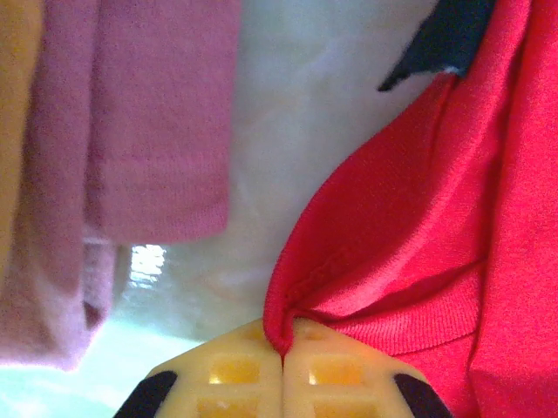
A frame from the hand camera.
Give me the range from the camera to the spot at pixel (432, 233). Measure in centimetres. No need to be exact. Looks like 8 centimetres.
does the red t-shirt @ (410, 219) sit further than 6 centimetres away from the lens yes
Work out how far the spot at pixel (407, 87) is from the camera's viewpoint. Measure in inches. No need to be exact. 3 inches, roughly.
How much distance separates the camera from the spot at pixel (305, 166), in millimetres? The camera is 79 millimetres from the spot at pixel (305, 166).
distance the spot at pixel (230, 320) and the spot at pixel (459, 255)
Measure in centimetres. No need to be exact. It's about 6 centimetres.
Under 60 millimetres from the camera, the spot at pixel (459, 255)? no
